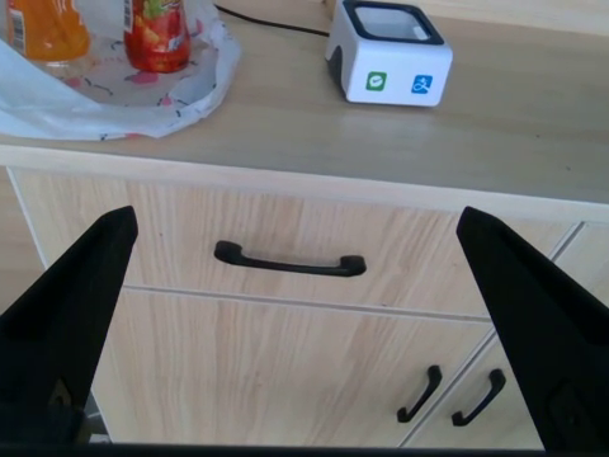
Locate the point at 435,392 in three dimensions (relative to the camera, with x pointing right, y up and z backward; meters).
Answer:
(0.159, -0.200, -0.518)

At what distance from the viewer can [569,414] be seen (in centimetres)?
8.4

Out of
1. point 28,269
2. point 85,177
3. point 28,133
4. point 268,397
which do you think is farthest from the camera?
point 28,269

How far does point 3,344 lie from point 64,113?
9.40 inches

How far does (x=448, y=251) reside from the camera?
0.363 metres

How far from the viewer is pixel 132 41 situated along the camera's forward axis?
0.385 metres

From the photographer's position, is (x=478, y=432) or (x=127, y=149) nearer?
(x=127, y=149)

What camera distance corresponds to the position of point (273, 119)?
36.4 cm

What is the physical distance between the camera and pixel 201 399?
1.724ft

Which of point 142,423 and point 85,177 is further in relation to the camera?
point 142,423

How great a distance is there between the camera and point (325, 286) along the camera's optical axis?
0.388 m

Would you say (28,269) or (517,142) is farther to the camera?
(28,269)

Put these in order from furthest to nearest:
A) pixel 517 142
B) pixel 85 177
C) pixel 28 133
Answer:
pixel 517 142
pixel 85 177
pixel 28 133

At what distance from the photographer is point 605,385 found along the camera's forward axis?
0.250 feet

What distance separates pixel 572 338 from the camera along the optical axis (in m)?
0.084

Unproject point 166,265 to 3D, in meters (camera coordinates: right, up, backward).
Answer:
(-0.123, -0.034, -0.368)

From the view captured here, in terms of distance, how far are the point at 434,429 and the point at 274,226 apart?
0.420 metres

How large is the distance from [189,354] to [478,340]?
0.310m

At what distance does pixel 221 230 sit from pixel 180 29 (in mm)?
204

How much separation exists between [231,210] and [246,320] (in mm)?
142

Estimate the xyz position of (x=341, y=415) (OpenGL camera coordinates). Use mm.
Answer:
(49, -249, -556)

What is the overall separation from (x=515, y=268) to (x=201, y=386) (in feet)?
1.570

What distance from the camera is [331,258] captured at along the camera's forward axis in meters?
0.365
